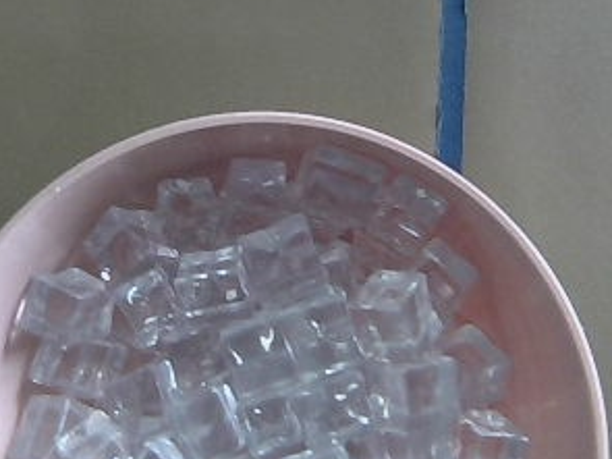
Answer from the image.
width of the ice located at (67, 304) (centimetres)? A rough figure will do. 3
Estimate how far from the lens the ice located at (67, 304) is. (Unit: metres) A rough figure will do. 0.33
